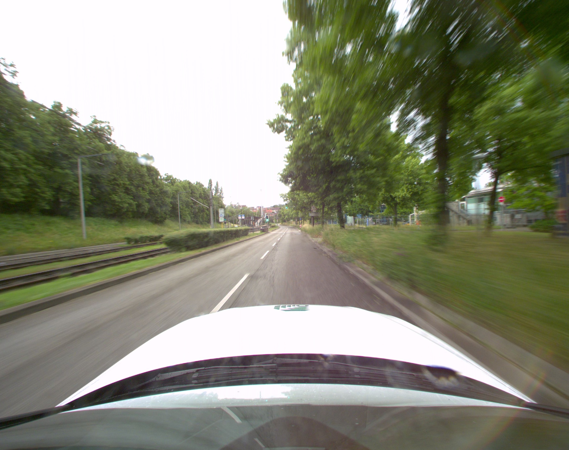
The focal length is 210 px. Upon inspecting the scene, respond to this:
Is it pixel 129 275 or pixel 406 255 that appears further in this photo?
pixel 129 275

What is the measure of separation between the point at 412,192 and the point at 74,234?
42.2 meters

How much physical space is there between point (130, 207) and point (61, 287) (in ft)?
135

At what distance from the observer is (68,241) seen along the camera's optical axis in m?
23.8

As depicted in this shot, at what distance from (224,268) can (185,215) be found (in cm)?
6314

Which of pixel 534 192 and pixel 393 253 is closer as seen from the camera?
pixel 393 253

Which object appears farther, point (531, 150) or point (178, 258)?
point (531, 150)

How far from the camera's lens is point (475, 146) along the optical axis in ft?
12.4

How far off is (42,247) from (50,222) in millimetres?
6975

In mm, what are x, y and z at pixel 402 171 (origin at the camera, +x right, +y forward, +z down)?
(7355, 13733, -3327)

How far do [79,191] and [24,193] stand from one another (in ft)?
18.3

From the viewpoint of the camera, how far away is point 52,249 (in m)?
21.2

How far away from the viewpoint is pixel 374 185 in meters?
12.1

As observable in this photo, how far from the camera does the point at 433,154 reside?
5.07 m

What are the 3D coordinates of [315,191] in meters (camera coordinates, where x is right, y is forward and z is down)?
(2.13, 16.70, -2.50)

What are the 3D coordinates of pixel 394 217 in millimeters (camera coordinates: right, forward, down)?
(15746, 31659, -900)

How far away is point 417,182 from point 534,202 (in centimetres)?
1048

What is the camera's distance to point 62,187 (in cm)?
2693

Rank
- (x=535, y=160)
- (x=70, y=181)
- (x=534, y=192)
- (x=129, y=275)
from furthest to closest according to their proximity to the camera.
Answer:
(x=70, y=181)
(x=534, y=192)
(x=535, y=160)
(x=129, y=275)

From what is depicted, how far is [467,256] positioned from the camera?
3.27 metres

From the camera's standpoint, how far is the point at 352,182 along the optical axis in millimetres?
12264

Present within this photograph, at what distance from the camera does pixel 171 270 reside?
7.43 metres

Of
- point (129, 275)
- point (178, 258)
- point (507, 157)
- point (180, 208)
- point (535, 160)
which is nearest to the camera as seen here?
point (129, 275)
